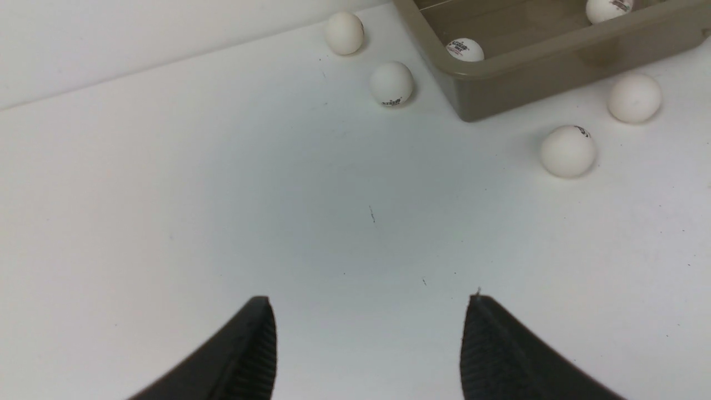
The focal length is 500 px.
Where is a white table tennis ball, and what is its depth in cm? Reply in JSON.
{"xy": [569, 150], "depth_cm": 37.9}
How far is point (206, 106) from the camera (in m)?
0.498
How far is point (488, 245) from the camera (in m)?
0.381
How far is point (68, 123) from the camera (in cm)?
50.7
